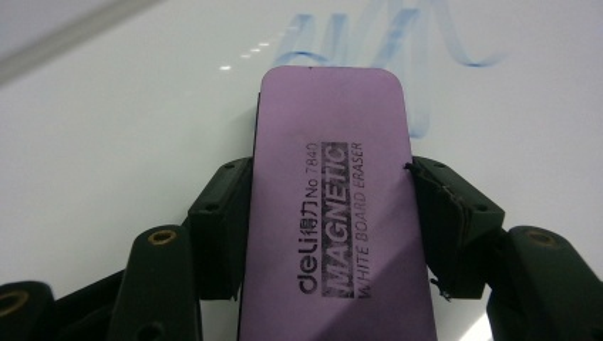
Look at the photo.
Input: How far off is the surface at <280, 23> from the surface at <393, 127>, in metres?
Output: 0.101 m
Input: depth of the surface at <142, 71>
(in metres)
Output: 0.151 m
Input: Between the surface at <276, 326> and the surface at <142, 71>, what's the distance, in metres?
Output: 0.137 m
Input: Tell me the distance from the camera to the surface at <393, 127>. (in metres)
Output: 0.094 m
